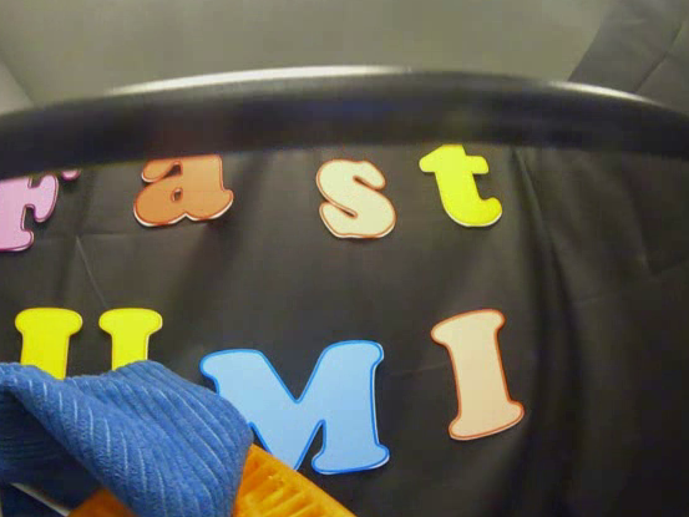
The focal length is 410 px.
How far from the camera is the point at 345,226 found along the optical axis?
85.5cm

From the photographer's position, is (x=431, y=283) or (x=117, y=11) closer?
(x=431, y=283)

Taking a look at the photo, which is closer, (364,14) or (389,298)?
(389,298)

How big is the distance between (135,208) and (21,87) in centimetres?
232.1

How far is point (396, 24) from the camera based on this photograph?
2048 millimetres

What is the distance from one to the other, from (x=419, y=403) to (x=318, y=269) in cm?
35.5

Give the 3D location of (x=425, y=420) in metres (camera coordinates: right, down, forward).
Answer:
(0.172, 0.330, 0.679)

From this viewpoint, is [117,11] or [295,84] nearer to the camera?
[295,84]

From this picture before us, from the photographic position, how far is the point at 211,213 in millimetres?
810

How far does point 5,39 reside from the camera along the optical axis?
142.6 centimetres

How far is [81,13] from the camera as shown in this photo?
4.883ft

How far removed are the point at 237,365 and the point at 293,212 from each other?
385mm

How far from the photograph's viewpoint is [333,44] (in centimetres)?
215.6

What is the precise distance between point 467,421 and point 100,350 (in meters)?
0.72

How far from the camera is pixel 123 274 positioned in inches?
27.64

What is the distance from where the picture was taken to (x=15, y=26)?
1.38 metres

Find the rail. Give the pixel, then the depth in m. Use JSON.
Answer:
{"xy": [254, 118], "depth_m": 0.064}

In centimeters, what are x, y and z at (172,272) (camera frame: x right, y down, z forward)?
(-33.5, 3.2, 72.8)
